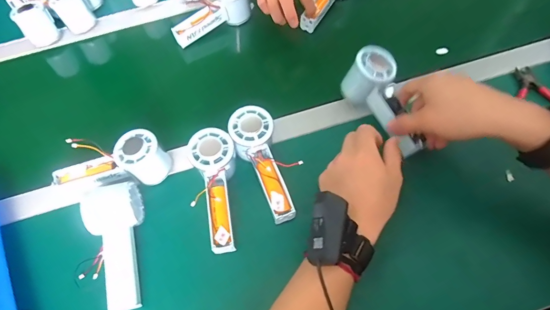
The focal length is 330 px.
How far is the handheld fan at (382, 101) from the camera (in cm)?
45.6
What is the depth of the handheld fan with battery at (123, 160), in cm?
44.2
